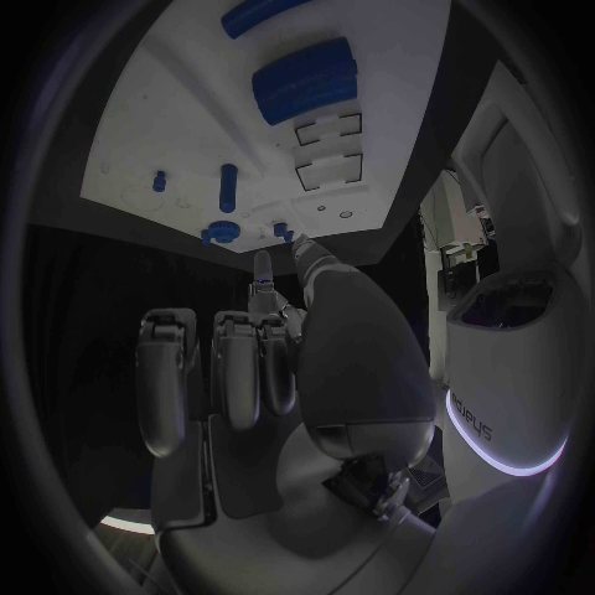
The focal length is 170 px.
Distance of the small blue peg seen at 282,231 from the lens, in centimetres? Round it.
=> approx. 30 centimetres
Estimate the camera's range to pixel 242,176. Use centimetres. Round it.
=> approx. 16 centimetres
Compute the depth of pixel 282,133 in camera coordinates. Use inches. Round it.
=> approx. 5 inches
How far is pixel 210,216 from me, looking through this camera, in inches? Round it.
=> approx. 10 inches
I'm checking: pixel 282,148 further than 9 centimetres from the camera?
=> yes
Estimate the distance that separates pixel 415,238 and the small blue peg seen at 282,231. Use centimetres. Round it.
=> approx. 170 centimetres
